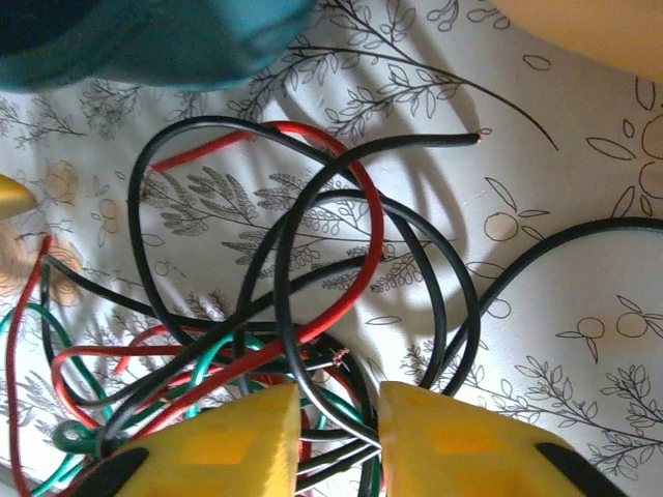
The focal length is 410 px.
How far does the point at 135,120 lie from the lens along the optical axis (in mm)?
144

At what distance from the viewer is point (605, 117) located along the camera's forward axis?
0.096 meters

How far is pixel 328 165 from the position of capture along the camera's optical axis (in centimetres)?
10.5

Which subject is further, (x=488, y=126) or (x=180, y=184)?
(x=180, y=184)

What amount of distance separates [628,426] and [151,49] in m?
0.143

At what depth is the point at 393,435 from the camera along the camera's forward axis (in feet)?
0.248

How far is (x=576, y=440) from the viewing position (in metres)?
0.110

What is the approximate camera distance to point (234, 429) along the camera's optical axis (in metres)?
0.070

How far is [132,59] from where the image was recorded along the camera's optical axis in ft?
0.243

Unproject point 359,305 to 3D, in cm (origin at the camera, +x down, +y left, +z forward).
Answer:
(1.8, -0.8, 12.6)

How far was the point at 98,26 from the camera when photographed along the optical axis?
0.202 ft

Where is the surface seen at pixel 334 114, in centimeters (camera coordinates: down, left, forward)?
(-3.9, 0.0, 11.9)

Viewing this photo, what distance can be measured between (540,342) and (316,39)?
0.106 m

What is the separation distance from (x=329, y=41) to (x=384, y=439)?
10.6cm

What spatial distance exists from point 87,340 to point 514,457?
6.78 inches

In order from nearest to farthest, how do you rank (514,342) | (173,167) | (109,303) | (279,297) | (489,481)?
(489,481)
(279,297)
(514,342)
(173,167)
(109,303)

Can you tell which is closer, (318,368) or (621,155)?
(621,155)

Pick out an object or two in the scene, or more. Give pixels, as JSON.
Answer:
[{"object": "cables", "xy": [379, 236]}, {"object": "teal tray", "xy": [155, 31]}, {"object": "orange tray", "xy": [601, 26]}]
